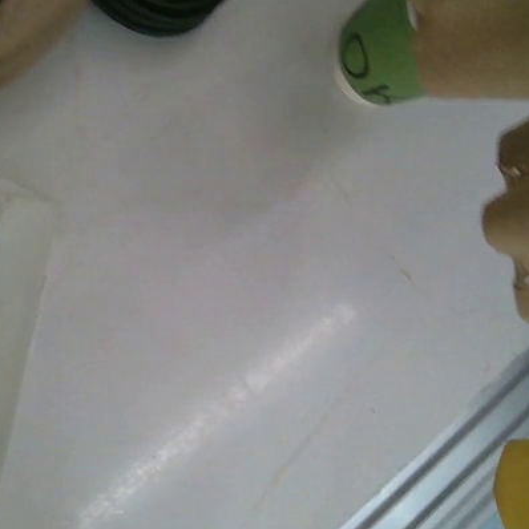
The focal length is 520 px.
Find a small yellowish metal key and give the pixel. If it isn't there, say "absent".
absent
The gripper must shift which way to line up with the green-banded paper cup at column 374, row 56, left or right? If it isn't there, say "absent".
Right, I think.
